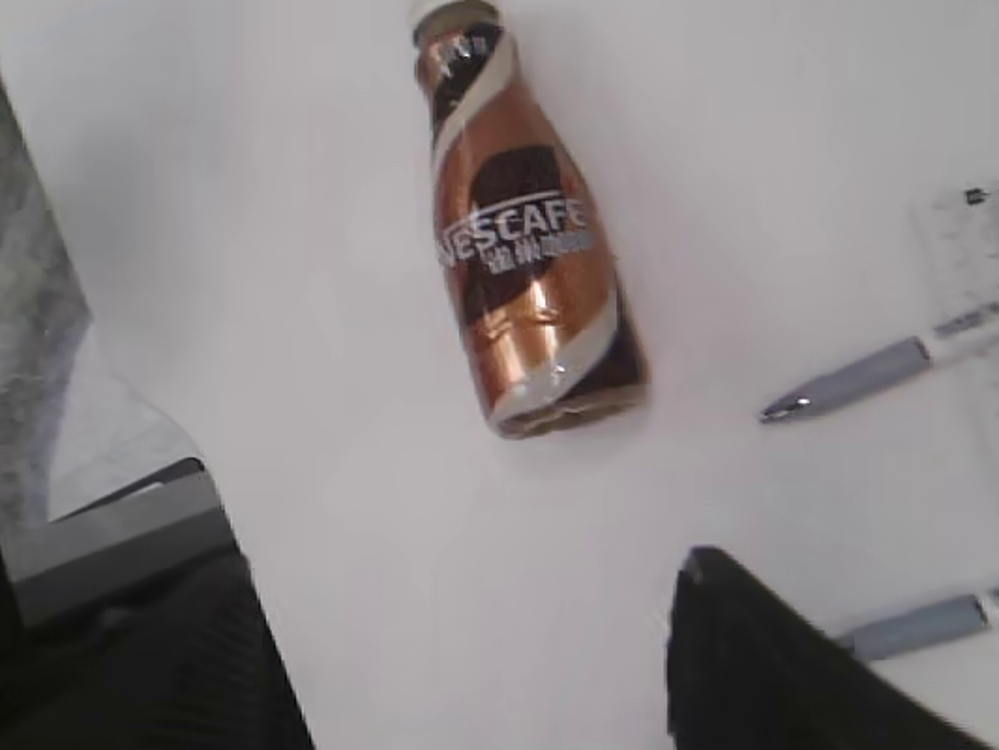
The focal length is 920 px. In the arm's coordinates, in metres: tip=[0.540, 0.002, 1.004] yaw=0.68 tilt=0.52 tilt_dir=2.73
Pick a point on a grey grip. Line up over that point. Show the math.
Grey grip: pixel (945, 621)
Where the gripper would land: (602, 474)
Offset right in the image: about 0.108 m
Offset up in the image: about -0.044 m
Image right, in the arm's axes = (cos(yaw), sin(yaw)) = (cos(0.68), sin(0.68)) = (0.778, 0.629)
Image up, in the arm's axes = (-sin(yaw), cos(yaw)) = (-0.629, 0.778)
Move = offset right * image right + offset up * image up = 0.108 * (0.778, 0.629) + (-0.044) * (-0.629, 0.778) = (0.112, 0.034) m
New position = tip + move = (0.540, 0.002) + (0.112, 0.034) = (0.652, 0.036) m
Length of the move = sqrt(0.112^2 + 0.034^2) = 0.117 m
Lined up to begin with (within 0.02 m)? 0.117 >= 0.02, so no
